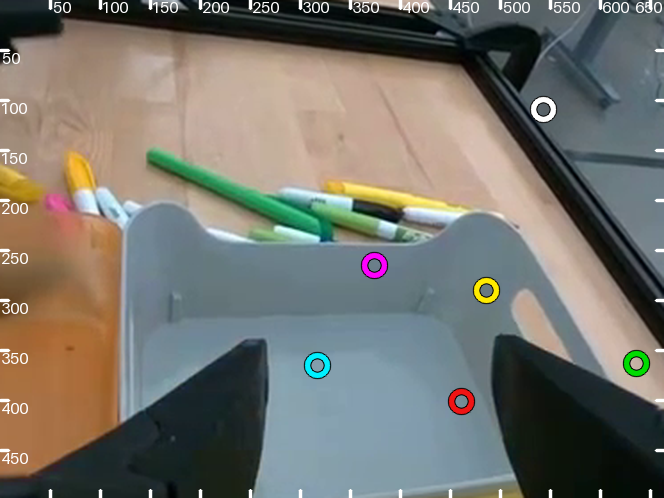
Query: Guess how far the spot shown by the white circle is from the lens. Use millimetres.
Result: 2546 millimeters.
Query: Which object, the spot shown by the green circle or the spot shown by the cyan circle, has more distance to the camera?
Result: The spot shown by the green circle.
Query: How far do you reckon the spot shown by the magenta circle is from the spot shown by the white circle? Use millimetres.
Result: 2491 millimeters.
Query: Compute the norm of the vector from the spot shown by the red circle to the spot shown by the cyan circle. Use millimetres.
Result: 80 millimeters.
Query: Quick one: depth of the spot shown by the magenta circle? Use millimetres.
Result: 307 millimeters.
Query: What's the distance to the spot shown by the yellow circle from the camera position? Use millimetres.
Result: 311 millimeters.
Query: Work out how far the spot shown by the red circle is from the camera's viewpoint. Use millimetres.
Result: 310 millimeters.
